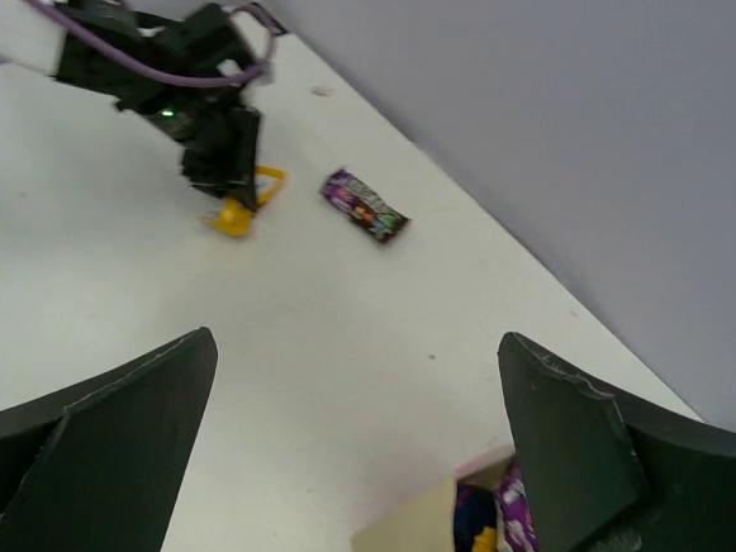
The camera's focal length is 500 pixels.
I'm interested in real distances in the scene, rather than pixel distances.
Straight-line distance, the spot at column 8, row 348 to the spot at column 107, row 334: 9.2 cm.
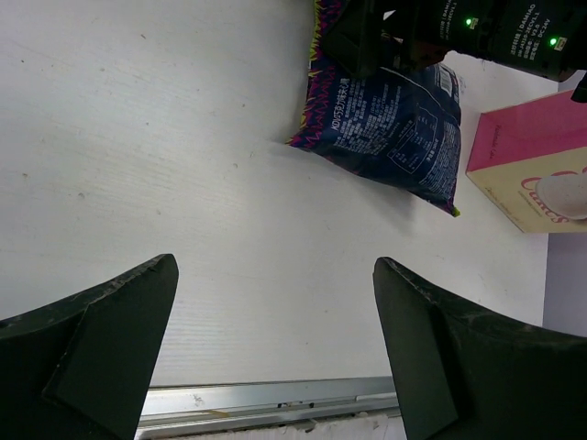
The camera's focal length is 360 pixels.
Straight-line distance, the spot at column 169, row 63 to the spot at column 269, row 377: 28.7 cm.
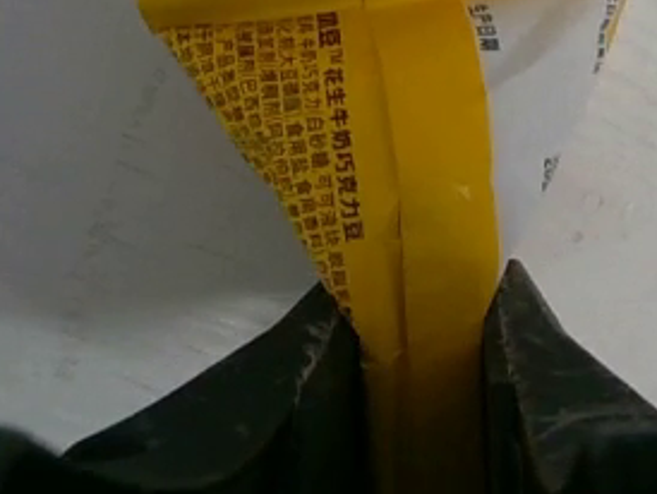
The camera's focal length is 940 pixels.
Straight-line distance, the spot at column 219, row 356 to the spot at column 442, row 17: 7.2 cm.
